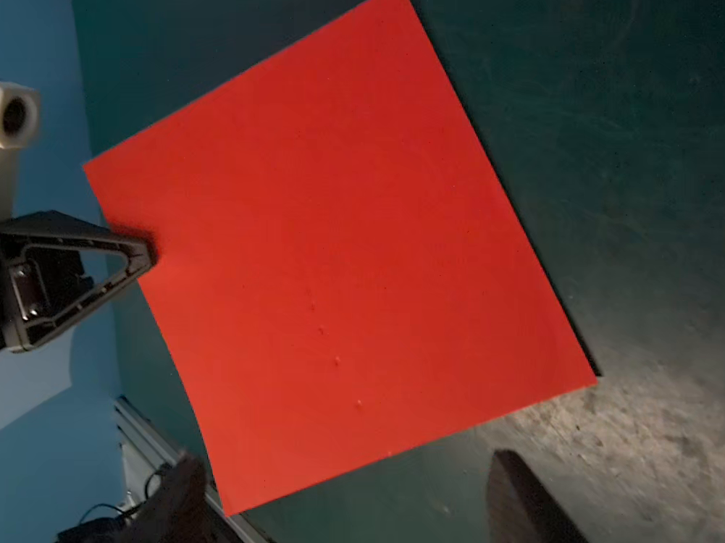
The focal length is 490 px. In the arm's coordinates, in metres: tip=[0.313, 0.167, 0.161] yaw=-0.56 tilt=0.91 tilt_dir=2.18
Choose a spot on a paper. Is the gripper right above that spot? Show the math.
Paper: at (355, 305)
Spot straight below the gripper: (621, 304)
Offset right in the picture ≈ -0.107 m
Offset up in the picture ≈ -0.019 m
Picture right, in the arm's axes = (cos(yaw), sin(yaw)) = (cos(-0.56), sin(-0.56)) = (0.847, -0.531)
Picture up, in the arm's axes = (-sin(yaw), cos(yaw)) = (0.531, 0.847)
Move = offset right × picture right + offset up × picture up = -0.107 × (0.847, -0.531) + (-0.019) × (0.531, 0.847) = (-0.101, 0.041) m
Goal = tip + move = (0.313, 0.167) + (-0.101, 0.041) = (0.212, 0.208) m
Length of the move = √((-0.101)² + 0.041²) = 0.109 m
Lined up (within 0.02 m)? 0.109 ≥ 0.02, so no
